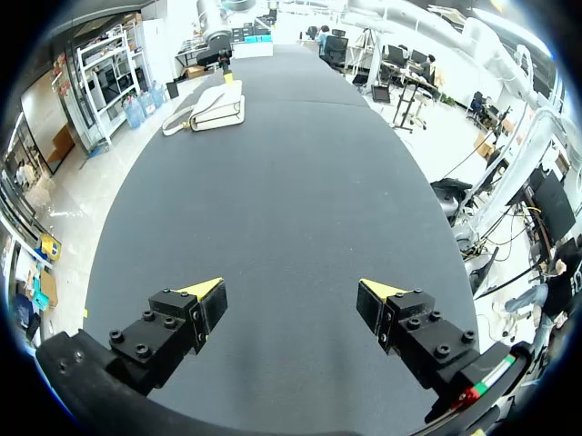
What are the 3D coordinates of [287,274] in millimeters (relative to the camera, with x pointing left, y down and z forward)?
(4, 74, 236)

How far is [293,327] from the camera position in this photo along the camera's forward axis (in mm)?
198

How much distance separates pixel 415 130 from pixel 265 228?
2.671m

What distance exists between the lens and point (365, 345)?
18.3 centimetres

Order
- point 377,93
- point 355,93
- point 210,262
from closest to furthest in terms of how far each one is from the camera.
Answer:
point 210,262, point 355,93, point 377,93

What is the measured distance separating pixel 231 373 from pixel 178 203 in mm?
275

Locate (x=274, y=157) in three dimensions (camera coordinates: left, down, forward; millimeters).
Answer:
(32, -114, 361)

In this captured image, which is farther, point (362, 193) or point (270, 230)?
point (362, 193)

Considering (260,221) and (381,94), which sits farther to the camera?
(381,94)

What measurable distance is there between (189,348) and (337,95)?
0.749 meters

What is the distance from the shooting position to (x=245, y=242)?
259 millimetres

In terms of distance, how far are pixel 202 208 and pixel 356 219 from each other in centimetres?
24.6

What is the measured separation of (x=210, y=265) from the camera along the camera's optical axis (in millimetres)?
237

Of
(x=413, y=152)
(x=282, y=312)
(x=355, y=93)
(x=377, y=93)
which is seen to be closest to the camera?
(x=282, y=312)

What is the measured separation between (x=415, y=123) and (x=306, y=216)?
2840mm

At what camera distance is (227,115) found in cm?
41.6

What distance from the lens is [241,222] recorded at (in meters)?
0.276

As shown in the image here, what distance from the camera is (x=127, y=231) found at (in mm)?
257

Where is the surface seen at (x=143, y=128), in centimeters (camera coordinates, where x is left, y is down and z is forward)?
(230.7, -137.6, 211.2)

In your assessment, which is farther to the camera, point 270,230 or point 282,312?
point 270,230

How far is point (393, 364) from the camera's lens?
0.163m

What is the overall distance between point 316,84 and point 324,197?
0.614m

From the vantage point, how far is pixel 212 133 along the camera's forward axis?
415mm
